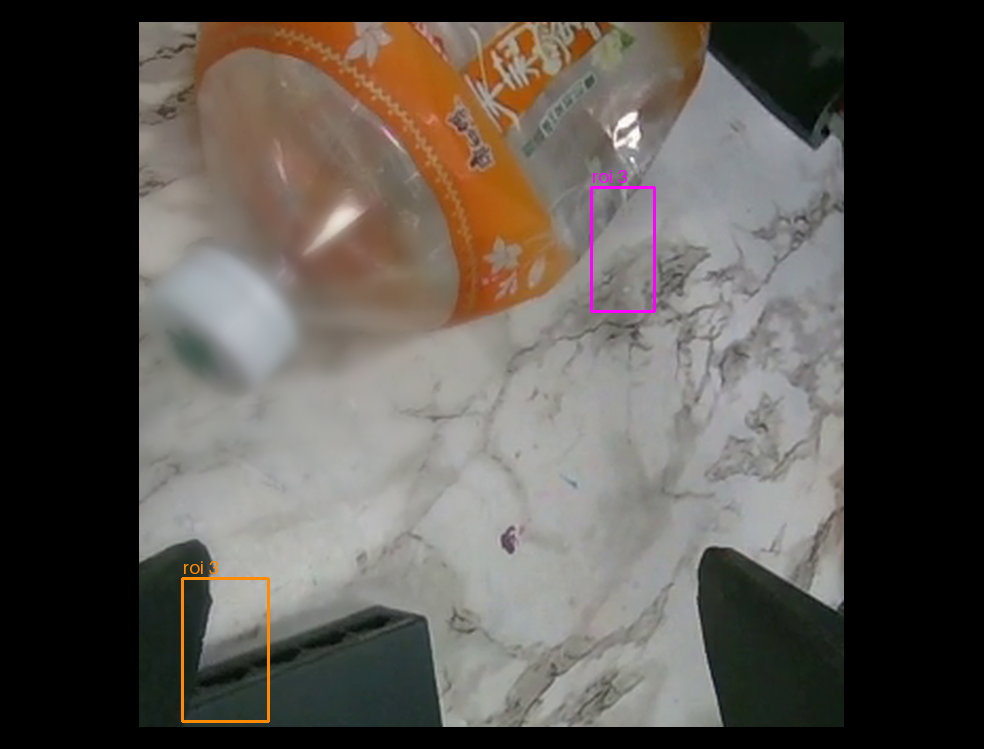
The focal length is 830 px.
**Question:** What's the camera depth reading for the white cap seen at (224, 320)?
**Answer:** 0.158 m

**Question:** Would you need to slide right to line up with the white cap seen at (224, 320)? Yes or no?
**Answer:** no

